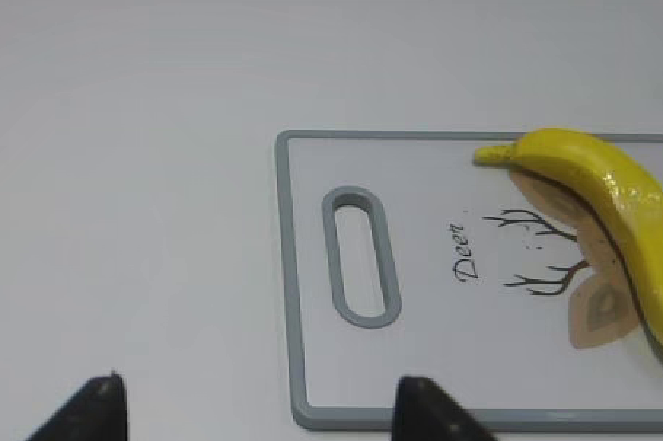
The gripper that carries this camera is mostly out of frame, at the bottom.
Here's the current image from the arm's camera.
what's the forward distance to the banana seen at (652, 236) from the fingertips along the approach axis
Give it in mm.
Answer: 295 mm
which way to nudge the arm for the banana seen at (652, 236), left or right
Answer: Right
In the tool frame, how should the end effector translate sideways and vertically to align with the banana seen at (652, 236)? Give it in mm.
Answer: Right: 233 mm; down: 72 mm
